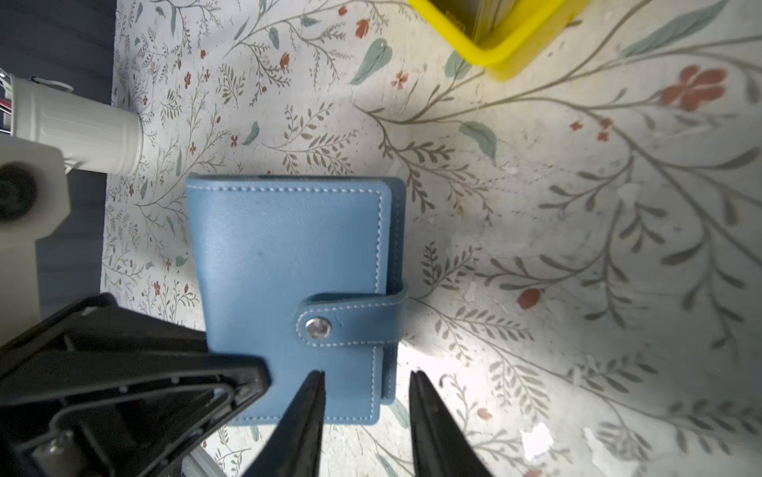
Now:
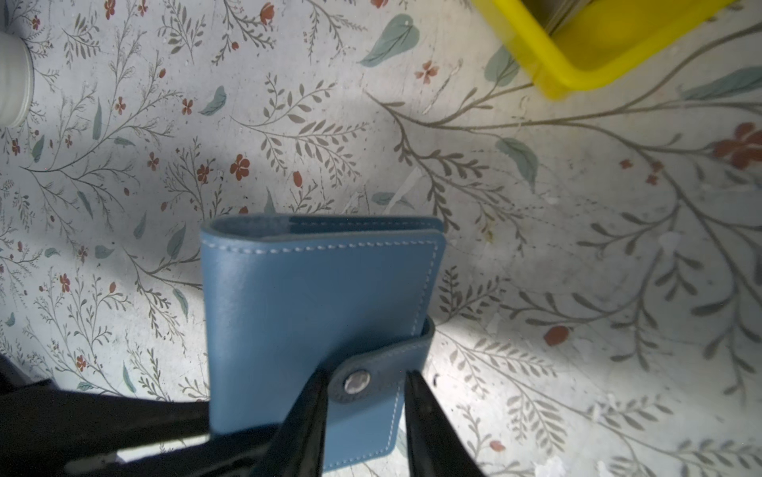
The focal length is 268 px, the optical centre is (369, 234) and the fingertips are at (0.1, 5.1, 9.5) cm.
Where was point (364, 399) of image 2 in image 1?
[330, 349]
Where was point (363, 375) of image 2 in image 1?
[323, 323]
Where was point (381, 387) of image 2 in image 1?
[347, 341]
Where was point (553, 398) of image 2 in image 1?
[532, 362]
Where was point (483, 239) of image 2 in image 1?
[455, 214]
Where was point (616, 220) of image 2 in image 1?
[573, 180]
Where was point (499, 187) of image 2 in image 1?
[465, 166]
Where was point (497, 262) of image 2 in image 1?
[468, 233]
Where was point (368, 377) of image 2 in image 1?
[328, 326]
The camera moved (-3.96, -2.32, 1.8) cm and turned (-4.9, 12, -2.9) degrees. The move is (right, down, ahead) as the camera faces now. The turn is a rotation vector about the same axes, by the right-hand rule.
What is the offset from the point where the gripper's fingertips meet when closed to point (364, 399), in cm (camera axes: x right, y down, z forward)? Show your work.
Match in image 1: (330, 349)
Lens distortion: small
Without the rotation = (330, 349) rotated by (4.9, -12, 2.9) degrees = (267, 325)
Parallax in x = 267 − 364 = -97 px
Pixels from centre = 267 − 369 = -102 px
Depth = (focal length × move right − pixels from centre × move ahead) ÷ parallax = (268 × (-3.96) − (-102) × 1.8) ÷ (-97) = (-1061.28 − (-183.6)) ÷ (-97) = -877.68 ÷ (-97) = 9.0 cm
Right of the camera ≈ -0.2 cm
Down from the camera ≈ 5.2 cm
Offset = (right, down, depth) − fingertips = (-0.2, 5.2, 9.0) − (0.1, 5.1, 9.5) = (-0.3, 0.1, -0.5) cm
Is that point where the fingertips would close? yes
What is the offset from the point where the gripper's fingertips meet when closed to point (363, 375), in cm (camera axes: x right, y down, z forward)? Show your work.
Match in image 1: (323, 323)
Lens distortion: small
Without the rotation = (323, 323) rotated by (4.9, -12, 2.9) degrees = (260, 299)
Parallax in x = 260 − 363 = -103 px
Pixels from centre = 260 − 369 = -109 px
Depth = (focal length × move right − pixels from centre × move ahead) ÷ parallax = (268 × (-3.96) − (-109) × 1.8) ÷ (-103) = (-1061.28 − (-196.2)) ÷ (-103) = -865.08 ÷ (-103) = 8.4 cm
Right of the camera ≈ -0.2 cm
Down from the camera ≈ 4.1 cm
Offset = (right, down, depth) − fingertips = (-0.2, 4.1, 8.4) − (0.1, 5.1, 9.5) = (-0.3, -1.0, -1.1) cm
Is that point where the fingertips would close? maybe
